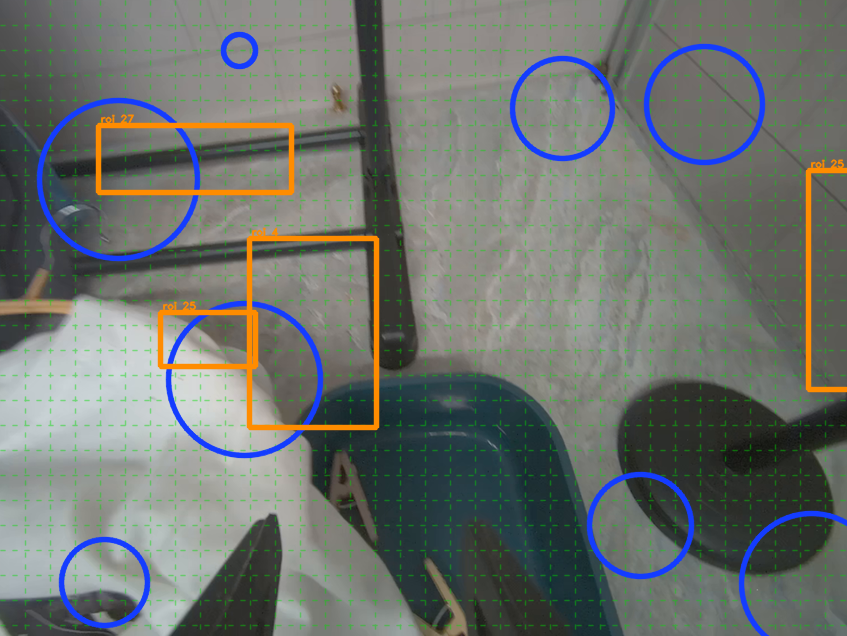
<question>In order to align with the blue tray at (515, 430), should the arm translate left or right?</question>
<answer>It's right for the blue tray at (515, 430).</answer>
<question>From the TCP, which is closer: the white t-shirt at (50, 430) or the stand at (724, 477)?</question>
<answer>Closer one's the white t-shirt.</answer>
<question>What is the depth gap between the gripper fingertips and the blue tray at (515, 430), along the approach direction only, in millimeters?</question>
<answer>The blue tray at (515, 430): 134 millimetres.</answer>
